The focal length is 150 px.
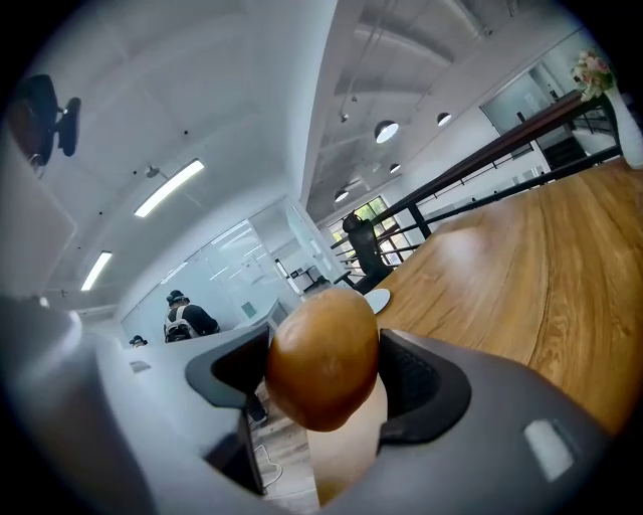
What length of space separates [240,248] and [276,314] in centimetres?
139.7

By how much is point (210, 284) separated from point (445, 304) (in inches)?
129.50

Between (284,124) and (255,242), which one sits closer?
(284,124)

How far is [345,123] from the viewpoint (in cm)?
307.4

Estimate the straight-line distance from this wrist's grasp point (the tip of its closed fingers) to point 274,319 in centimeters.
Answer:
286.6

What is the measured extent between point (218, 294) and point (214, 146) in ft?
8.597

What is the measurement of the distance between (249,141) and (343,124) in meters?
2.353

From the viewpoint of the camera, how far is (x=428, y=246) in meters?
0.595

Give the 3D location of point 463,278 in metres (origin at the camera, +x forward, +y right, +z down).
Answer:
(0.296, 0.351, 0.057)

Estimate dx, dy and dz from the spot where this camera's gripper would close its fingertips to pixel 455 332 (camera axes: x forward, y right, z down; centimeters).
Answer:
(9.7, 24.6, 8.6)

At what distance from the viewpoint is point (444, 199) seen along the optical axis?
4.804 meters

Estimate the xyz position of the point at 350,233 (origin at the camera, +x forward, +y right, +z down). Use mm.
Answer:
(1633, 297, -235)

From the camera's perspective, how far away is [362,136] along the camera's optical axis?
3860 millimetres

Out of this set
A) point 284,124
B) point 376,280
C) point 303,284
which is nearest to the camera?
point 376,280

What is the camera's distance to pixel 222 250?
2585 millimetres

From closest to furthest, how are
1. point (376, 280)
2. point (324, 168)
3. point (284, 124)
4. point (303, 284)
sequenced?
point (376, 280) < point (284, 124) < point (324, 168) < point (303, 284)

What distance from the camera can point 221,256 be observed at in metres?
2.569

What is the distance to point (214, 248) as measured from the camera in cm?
255.9

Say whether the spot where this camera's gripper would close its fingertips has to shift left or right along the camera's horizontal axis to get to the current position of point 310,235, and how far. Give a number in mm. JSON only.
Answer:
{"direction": "left", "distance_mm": 238}

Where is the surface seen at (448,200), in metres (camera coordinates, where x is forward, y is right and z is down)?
(4.660, 4.824, -2.098)

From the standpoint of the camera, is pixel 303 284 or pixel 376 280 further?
pixel 303 284

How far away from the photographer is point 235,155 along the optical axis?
231.3 centimetres

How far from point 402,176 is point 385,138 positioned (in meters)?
4.434

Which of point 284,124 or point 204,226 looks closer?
point 284,124

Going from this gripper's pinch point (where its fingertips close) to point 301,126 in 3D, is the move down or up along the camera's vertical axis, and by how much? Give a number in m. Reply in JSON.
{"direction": "up", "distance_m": 1.478}

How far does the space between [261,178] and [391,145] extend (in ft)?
17.255

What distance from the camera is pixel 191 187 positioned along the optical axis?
2.212 metres
